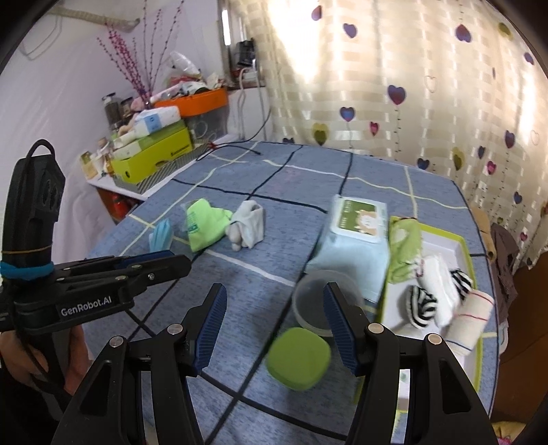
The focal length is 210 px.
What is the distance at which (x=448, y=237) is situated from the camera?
27.1cm

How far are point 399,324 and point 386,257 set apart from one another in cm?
8.9

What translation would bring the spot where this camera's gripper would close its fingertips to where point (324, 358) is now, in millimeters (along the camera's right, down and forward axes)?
(41, 68, 20)

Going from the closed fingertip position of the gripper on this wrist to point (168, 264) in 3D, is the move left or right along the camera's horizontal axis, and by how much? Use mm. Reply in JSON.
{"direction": "left", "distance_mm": 82}

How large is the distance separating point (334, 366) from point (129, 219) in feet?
1.641

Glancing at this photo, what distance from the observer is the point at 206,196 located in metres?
0.448

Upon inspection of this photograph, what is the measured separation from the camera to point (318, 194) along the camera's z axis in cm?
41.7

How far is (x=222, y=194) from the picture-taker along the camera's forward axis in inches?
17.60

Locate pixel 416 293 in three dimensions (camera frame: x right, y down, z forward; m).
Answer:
(0.170, 0.072, 0.200)

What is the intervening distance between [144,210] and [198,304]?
1.025ft

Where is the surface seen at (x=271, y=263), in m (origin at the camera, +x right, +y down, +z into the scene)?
(-0.003, 0.045, 0.301)

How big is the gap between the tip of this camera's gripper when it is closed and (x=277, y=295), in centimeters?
13.9

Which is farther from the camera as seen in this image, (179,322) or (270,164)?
(270,164)

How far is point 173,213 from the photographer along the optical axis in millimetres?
418

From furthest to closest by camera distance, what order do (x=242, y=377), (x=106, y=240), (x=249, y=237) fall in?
(x=106, y=240) > (x=249, y=237) > (x=242, y=377)

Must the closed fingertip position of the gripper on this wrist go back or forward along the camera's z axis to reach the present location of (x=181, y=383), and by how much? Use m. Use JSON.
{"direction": "back", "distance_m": 0.081}

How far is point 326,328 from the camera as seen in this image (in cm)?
17.2

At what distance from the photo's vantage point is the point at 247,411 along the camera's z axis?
0.157 metres

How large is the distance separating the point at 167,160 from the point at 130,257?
588mm

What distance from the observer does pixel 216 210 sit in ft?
1.226

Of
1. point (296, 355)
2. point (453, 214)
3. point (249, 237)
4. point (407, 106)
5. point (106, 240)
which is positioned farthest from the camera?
point (407, 106)

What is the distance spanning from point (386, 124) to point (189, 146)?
69.2 centimetres

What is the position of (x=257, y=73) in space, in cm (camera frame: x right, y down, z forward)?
(-6.1, -60.4, 63.4)

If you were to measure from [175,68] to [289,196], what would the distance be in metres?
0.720

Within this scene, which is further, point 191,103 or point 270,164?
point 191,103

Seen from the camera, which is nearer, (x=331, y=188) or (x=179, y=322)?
(x=179, y=322)

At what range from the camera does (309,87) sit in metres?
0.523
